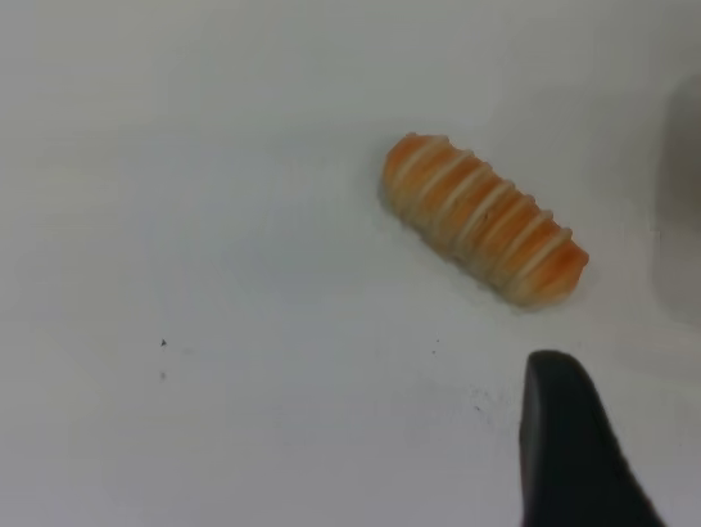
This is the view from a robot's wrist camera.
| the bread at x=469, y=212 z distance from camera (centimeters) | 49.2 |
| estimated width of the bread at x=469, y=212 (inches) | 2.4 |
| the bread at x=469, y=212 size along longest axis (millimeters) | 146 |
